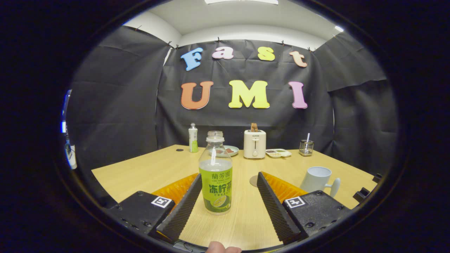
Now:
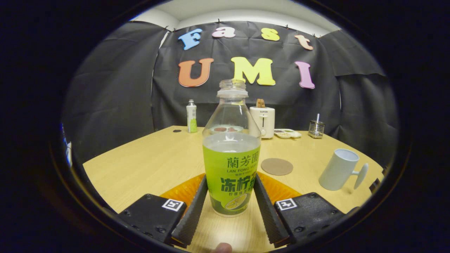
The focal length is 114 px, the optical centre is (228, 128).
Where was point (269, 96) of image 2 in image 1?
[263, 119]
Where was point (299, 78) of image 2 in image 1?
[292, 99]
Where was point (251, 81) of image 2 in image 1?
[247, 105]
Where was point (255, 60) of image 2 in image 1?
[251, 83]
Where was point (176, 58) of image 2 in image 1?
[179, 79]
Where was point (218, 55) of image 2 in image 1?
[217, 78]
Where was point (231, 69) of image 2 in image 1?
[229, 92]
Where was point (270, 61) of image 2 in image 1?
[265, 83]
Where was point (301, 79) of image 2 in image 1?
[294, 99]
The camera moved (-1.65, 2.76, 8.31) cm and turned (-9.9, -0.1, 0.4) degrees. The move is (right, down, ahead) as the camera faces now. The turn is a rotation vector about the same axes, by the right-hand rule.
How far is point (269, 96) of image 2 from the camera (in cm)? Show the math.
Match in image 1: (263, 119)
Lens distortion: too large to triangulate
Depth: about 74.3 cm
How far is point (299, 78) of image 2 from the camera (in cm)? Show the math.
Match in image 1: (292, 99)
Lens distortion: too large to triangulate
Depth: about 67.5 cm
